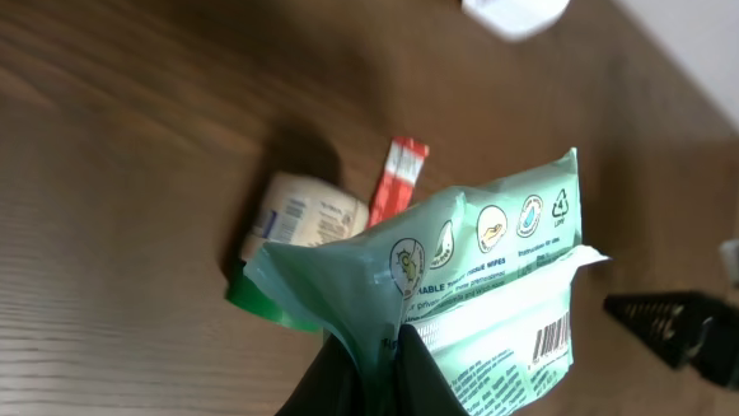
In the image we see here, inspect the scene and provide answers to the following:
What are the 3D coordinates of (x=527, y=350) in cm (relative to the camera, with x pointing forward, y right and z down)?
(13.3, 5.1, 4.6)

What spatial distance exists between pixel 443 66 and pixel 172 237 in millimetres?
267

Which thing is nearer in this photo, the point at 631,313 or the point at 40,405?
the point at 40,405

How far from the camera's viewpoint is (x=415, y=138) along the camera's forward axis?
0.357 meters

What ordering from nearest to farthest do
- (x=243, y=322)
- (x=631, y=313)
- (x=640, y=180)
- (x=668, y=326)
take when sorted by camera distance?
(x=243, y=322) → (x=668, y=326) → (x=631, y=313) → (x=640, y=180)

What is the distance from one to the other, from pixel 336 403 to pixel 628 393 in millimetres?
700

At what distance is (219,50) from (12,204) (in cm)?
14.3

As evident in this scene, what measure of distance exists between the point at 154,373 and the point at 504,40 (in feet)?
1.372

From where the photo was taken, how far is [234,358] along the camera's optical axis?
276mm

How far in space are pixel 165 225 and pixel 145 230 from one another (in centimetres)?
1.1

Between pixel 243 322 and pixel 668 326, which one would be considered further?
pixel 668 326

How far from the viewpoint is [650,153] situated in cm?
61.5

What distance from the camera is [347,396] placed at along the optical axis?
6.9cm

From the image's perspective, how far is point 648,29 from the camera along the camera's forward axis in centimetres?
58.9

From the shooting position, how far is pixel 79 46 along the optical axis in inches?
8.75

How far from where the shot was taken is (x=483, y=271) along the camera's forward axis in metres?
0.115

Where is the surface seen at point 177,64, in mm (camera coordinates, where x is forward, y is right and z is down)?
(250, -118, -88)

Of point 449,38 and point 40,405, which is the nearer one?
point 40,405

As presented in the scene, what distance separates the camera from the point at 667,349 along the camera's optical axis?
13.22 inches

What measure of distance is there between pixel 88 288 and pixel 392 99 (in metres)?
0.250

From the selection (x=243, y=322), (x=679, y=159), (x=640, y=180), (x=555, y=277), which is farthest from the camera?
(x=679, y=159)

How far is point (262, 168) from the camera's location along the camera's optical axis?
0.283 m

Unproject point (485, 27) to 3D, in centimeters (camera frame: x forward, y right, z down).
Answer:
(40.3, 11.4, -17.8)
